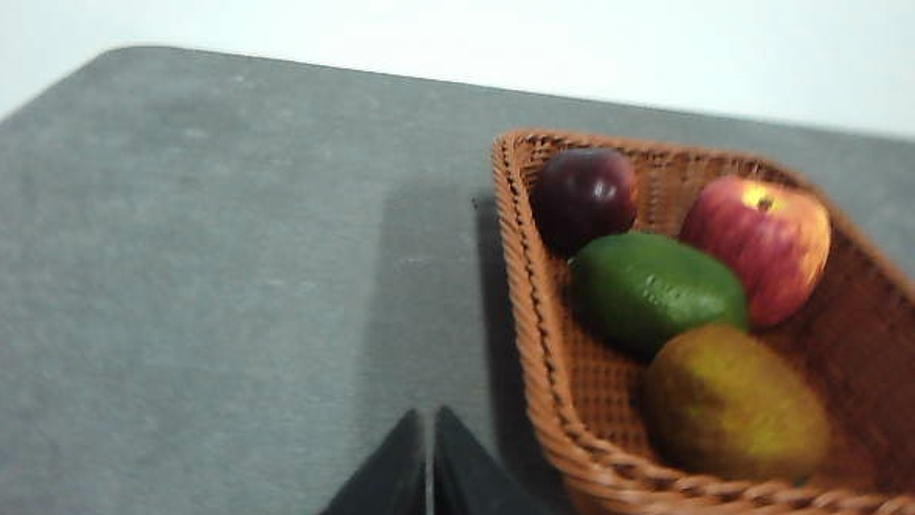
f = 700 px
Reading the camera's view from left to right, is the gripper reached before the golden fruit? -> yes
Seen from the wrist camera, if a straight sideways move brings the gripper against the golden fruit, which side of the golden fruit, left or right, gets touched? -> left
